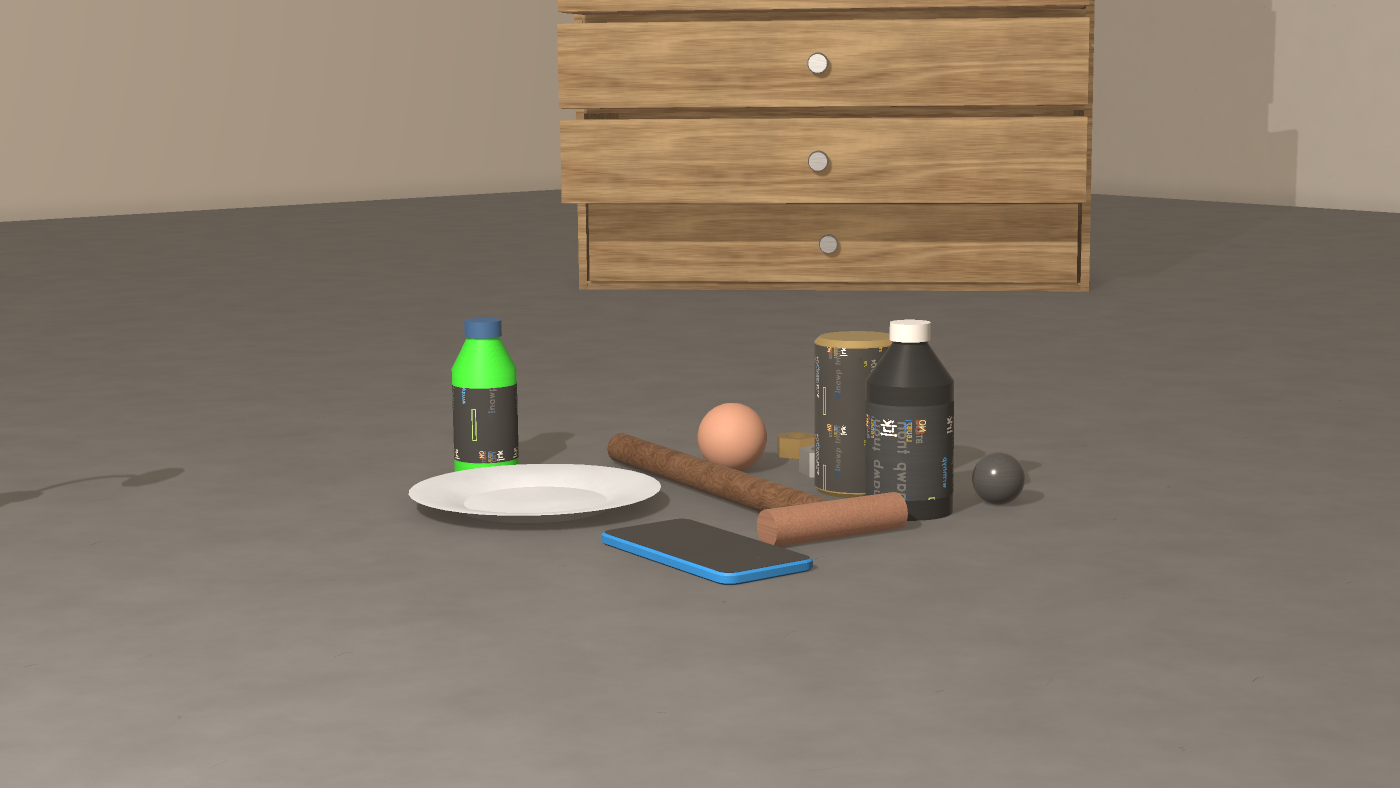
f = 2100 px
quick check: point 481,227 or the phone seen at 707,551 closer to cam?
a. point 481,227
b. the phone seen at 707,551
b

Camera-to-bottle seen at 484,399 range?
a. 5.90 meters
b. 1.69 meters
c. 0.90 meters
d. 3.15 meters
b

Could you check if the can seen at 843,408 is closer to the camera than 2 meters?
a. No
b. Yes
b

How far do you reckon the can seen at 843,408 is from the bottle seen at 484,399?
a. 0.29 meters
b. 0.14 meters
a

Depth to point 623,687, please.
a. 1.14 meters
b. 2.01 meters
a

